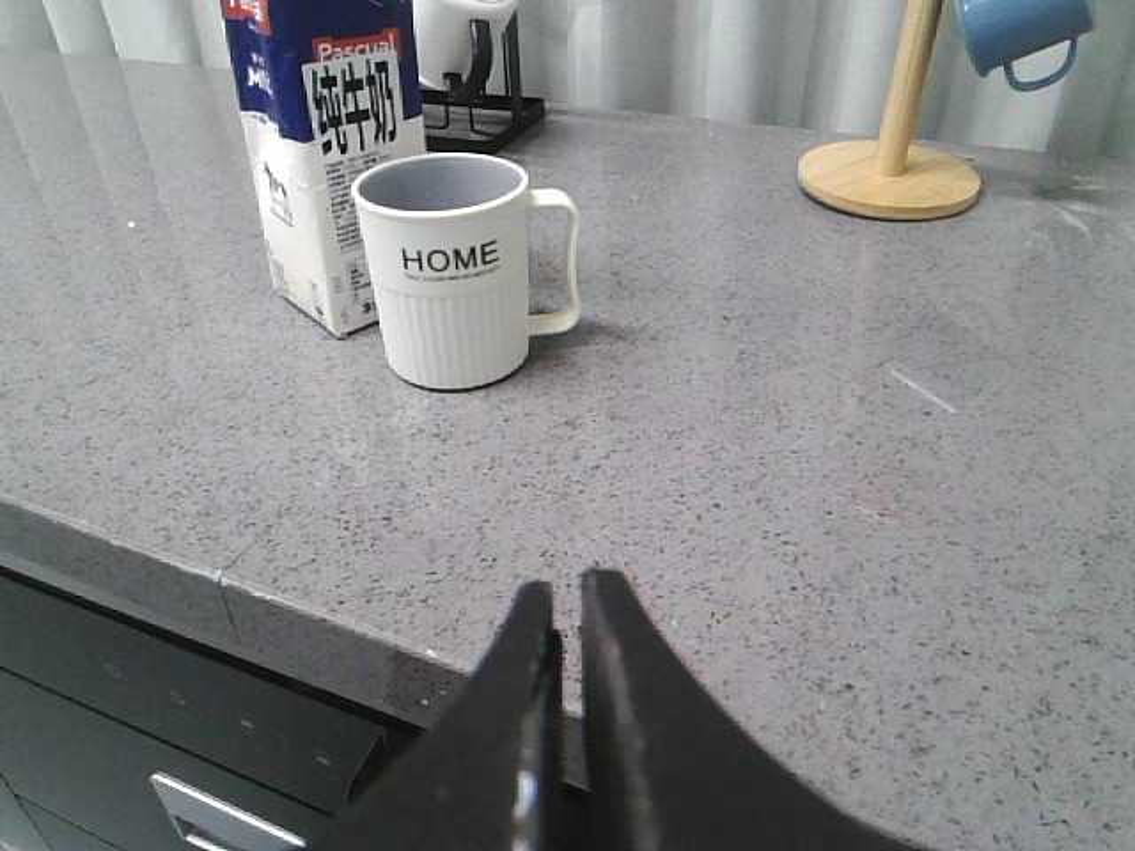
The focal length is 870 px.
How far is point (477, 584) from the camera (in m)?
0.311
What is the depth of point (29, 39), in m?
1.157
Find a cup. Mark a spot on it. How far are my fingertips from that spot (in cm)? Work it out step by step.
Where the fingertips would meet: pixel (579, 643), depth ≈ 11.7 cm
Cup: pixel (444, 217), depth ≈ 35.2 cm
Ahead = object depth − fingertip depth = 35.2 − 11.7 = 23.5 cm
Right of the fingertips ≈ -5.4 cm
Down from the fingertips ≈ -10.9 cm
Distance = √(ahead² + right² + down²) = √(23.5² + (-5.4)² + (-10.9)²) = 26.5 cm
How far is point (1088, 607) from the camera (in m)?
0.292
